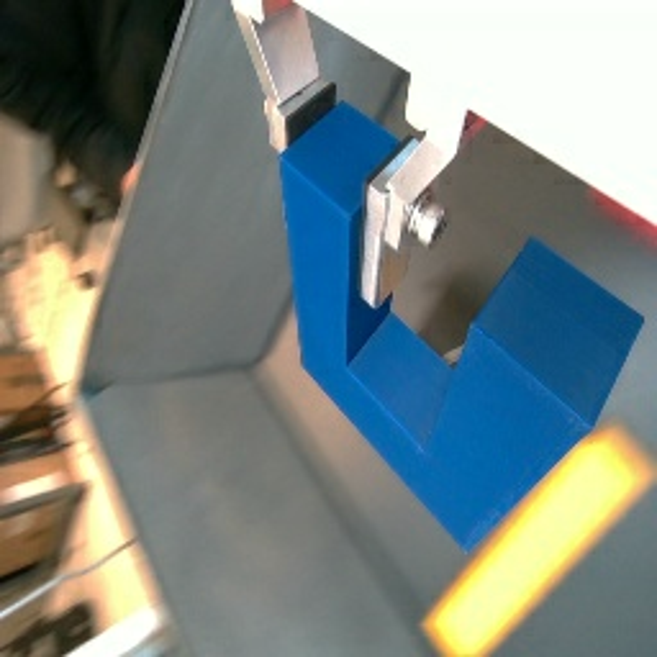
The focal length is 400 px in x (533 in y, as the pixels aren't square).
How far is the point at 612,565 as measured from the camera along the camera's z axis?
1.072 feet

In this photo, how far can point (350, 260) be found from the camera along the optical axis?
0.128 m

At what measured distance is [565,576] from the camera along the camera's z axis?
13.59 inches

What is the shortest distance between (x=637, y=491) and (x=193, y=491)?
1.428 ft

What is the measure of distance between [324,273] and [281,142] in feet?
0.117

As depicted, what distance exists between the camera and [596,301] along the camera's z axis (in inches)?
4.02

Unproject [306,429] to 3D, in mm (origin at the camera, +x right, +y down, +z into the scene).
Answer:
(-18, 95, 500)

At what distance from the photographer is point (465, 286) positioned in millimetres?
391

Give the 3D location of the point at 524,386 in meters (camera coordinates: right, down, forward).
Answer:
(0.050, 0.011, 0.098)

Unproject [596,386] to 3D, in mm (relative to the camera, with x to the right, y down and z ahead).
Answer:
(65, 10, 93)

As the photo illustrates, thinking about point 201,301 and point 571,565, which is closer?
point 571,565

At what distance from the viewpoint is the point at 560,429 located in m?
0.096

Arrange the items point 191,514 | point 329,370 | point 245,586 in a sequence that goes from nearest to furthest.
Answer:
point 329,370 < point 245,586 < point 191,514

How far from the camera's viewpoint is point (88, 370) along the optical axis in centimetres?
48.8

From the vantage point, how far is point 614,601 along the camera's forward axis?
0.326 meters

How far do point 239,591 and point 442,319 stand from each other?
30.3 centimetres

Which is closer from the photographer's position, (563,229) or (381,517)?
(563,229)

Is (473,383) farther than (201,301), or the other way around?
(201,301)

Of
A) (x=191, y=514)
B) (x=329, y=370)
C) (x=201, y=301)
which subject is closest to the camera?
(x=329, y=370)

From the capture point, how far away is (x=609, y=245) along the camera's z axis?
1.073 ft

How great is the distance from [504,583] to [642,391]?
0.162 m

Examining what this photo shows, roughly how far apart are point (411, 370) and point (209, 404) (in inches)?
15.86

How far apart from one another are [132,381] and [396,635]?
0.397 m
